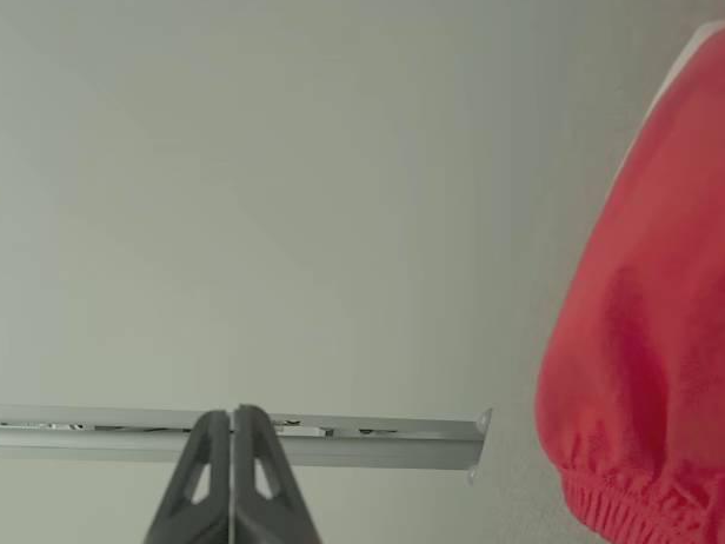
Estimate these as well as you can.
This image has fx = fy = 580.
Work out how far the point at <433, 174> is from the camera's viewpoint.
The depth of the point at <433, 174> is 65.8 cm.
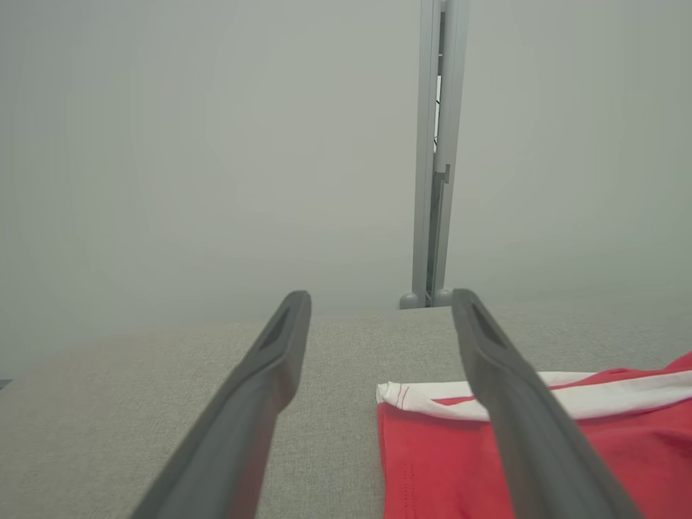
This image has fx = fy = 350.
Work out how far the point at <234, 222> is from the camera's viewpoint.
The depth of the point at <234, 222> is 68.3 cm.
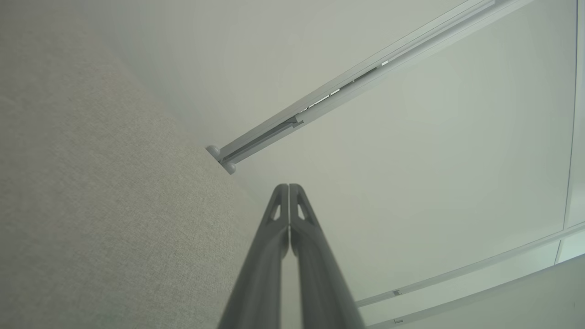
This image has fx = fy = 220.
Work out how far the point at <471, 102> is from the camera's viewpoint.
The depth of the point at <471, 102> is 65.6 cm.
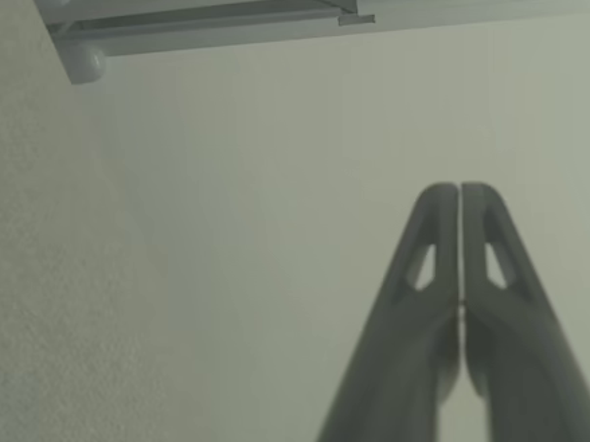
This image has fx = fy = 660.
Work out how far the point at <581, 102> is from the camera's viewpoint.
The depth of the point at <581, 102> is 64.0 cm.
